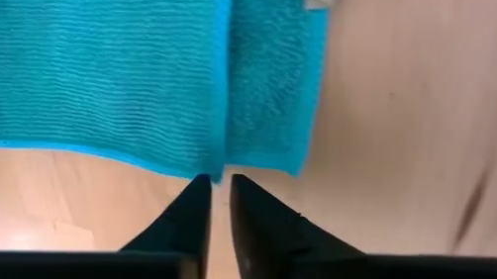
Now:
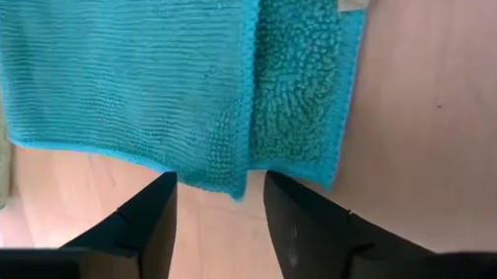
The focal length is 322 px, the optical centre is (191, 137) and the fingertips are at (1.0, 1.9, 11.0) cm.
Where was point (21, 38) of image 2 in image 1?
out of view
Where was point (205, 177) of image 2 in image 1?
[182, 166]
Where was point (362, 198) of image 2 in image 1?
[327, 182]
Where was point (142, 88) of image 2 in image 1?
[111, 81]
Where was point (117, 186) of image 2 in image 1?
[83, 182]
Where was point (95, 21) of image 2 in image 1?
[58, 11]
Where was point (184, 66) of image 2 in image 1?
[156, 59]
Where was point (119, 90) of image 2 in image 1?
[86, 84]
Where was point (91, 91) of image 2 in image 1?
[55, 85]
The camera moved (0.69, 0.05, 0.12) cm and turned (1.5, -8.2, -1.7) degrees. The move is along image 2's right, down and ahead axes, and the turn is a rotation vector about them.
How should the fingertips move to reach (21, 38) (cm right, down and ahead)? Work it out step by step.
Match in image 1: out of view, so can't triangulate
Estimated depth: about 13.2 cm
Right of the camera = (x - centre x) * depth / focal length = (21 - 191) * 13.2 / 322 = -7.0 cm
Down from the camera = (y - centre y) * depth / focal length = (38 - 137) * 13.2 / 322 = -4.1 cm
Offset = (right, down, depth) - fingertips = (-7.0, -4.1, 13.2) - (1.0, 1.9, 11.0) = (-8.0, -6.0, 2.2) cm
If I closed now, would that point be between the fingertips? no
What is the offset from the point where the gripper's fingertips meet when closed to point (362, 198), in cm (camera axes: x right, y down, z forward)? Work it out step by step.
Match in image 1: (327, 182)
Lens distortion: small
Corrected for the turn = (327, 182) rotated by (-1.5, 8.2, 1.7) degrees = (384, 199)
Parallax in x = 384 - 362 = 22 px
Pixels from centre = 384 - 191 = 193 px
Depth = (focal length * move right - pixels from centre * move ahead) / parallax = (322 * 0.69 - 193 * 0.12) / 22 = (222.18 - 23.16) / 22 = 199.02 / 22 = 9.0 cm
Right of the camera = (x - centre x) * depth / focal length = (362 - 191) * 9.0 / 322 = 4.8 cm
Down from the camera = (y - centre y) * depth / focal length = (198 - 137) * 9.0 / 322 = 1.7 cm
Offset = (right, down, depth) - fingertips = (4.8, 1.7, 9.0) - (1.0, 1.9, 11.0) = (3.8, -0.2, -2.0) cm
If I closed now, would that point be between the fingertips? maybe
